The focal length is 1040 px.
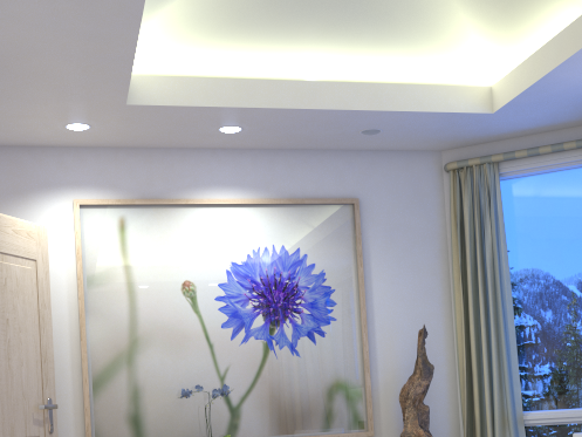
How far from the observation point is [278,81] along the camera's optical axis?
561 cm

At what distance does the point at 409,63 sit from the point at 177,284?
182cm

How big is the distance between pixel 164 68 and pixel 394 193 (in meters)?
1.69

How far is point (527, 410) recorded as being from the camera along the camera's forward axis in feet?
20.3

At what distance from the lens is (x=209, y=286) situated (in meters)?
6.16

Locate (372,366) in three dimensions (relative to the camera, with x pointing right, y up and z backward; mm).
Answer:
(498, -897, -6280)

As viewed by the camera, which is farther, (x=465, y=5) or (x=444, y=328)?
(x=444, y=328)

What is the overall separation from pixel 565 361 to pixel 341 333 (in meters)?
1.37

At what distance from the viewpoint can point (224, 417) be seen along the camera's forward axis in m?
6.02

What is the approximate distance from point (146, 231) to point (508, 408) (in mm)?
2381

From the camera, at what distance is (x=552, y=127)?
20.3 ft

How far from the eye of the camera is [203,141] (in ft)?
20.2

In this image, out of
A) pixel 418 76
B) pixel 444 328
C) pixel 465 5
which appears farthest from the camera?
pixel 444 328

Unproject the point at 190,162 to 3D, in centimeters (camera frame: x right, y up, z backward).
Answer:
(-59, 32, -629)

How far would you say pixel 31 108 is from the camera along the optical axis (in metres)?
5.42

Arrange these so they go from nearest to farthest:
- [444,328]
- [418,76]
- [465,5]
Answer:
[465,5]
[418,76]
[444,328]

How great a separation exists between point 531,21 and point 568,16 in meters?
0.25

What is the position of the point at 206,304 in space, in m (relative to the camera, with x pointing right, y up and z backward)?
(-0.49, -0.50, -6.14)

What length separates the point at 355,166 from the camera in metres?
6.50

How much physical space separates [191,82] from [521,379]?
263 centimetres

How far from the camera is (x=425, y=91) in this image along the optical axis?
5776 mm

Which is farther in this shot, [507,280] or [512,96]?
[507,280]

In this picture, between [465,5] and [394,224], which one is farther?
[394,224]
